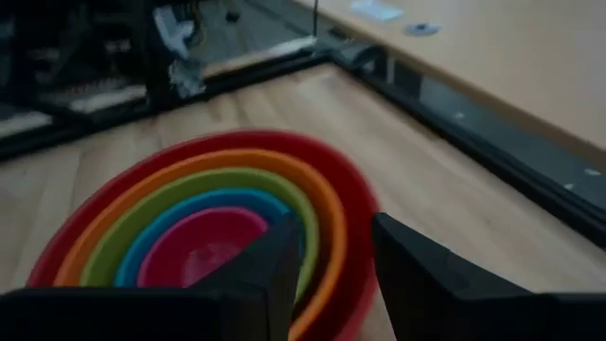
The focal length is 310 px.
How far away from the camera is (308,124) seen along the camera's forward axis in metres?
0.497

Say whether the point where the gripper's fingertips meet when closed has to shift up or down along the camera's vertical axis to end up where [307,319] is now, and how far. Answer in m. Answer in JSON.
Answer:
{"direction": "down", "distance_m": 0.065}

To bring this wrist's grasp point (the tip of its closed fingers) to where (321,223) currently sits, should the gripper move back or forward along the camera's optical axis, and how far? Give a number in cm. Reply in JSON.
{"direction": "forward", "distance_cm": 12.8}

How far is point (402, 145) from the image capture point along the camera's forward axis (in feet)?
1.411

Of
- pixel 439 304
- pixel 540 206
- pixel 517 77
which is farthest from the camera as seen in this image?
pixel 517 77

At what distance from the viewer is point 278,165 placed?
292 millimetres

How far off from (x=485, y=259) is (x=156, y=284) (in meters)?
0.300

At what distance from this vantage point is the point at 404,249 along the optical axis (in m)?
0.076

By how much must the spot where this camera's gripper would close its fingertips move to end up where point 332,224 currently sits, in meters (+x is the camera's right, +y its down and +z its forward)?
(0.011, 0.020, 0.117)

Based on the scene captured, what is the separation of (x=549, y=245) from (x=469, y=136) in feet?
0.564

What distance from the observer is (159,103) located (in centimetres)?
58.5

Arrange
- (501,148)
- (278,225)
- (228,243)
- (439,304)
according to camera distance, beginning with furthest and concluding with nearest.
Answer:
(501,148), (228,243), (278,225), (439,304)

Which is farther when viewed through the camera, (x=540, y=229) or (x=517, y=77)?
(x=517, y=77)

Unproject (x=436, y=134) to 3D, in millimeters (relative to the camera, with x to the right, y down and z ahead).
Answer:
(192, -55, 445)

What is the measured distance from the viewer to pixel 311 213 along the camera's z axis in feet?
0.804

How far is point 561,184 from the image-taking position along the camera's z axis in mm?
337

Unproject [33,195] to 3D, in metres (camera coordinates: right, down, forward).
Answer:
(-0.379, 0.033, 0.426)

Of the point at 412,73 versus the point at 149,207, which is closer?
the point at 149,207

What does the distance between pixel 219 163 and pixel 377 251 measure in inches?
9.46

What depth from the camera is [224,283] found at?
59 mm

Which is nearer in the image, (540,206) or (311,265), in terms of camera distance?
(311,265)

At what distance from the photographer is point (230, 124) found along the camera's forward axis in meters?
0.523

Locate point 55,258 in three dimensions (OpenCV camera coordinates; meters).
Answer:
(-0.192, 0.067, 0.235)

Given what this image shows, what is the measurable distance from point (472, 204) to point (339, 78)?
364 millimetres

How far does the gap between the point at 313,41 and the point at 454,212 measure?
1.801 feet

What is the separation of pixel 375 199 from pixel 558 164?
0.963 ft

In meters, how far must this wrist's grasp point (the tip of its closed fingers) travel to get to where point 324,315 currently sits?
0.099
